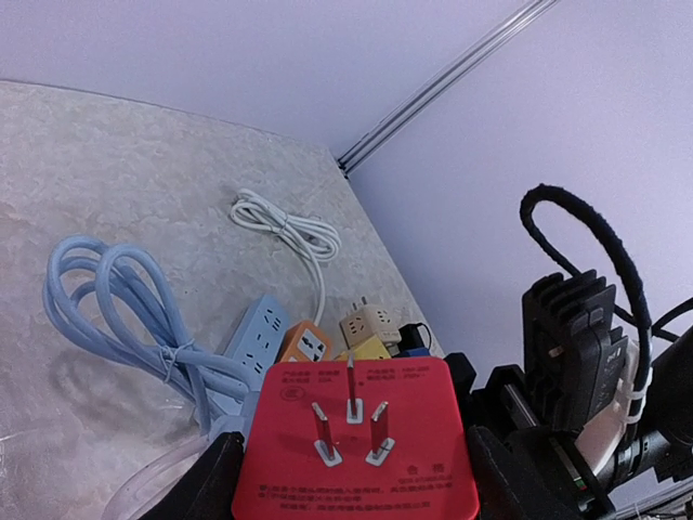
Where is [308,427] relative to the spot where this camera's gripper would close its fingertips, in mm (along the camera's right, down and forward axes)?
(-12, -6, 2)

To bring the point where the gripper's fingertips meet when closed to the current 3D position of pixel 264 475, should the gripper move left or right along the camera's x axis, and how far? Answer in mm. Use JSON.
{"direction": "left", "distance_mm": 22}

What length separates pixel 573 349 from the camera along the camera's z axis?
0.309 ft

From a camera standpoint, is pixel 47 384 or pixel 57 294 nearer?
pixel 57 294

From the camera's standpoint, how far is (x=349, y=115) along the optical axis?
2.515 feet

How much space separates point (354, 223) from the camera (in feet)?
2.432

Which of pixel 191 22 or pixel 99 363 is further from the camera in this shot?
pixel 191 22

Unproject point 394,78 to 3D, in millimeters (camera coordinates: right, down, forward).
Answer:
(95, -371, 716)

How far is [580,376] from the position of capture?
3.74 inches

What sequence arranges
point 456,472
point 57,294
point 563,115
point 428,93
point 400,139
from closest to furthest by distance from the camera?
point 456,472, point 57,294, point 563,115, point 428,93, point 400,139

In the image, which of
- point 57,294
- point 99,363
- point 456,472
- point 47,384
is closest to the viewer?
point 456,472

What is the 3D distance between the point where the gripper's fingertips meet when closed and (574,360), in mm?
68

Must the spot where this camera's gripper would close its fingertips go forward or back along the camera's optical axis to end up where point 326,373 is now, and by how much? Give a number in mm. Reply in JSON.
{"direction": "forward", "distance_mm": 21}

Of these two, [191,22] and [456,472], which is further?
[191,22]

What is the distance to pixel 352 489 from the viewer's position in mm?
80

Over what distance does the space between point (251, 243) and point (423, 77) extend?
0.538 metres

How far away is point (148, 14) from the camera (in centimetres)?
35.8

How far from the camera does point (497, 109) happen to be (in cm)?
71.5

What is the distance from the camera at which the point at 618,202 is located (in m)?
0.581

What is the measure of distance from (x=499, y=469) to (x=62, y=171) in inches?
17.54

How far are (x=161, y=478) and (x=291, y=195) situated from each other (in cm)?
48.1

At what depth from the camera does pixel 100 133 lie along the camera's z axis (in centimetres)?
38.7

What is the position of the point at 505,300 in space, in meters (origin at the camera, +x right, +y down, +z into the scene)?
(0.313, 0.079, 0.717)

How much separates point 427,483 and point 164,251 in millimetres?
378

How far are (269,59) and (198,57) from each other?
11.6 cm

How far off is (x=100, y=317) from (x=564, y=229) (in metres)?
0.732

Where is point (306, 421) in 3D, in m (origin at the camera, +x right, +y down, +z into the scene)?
(-0.011, 0.044, 0.098)
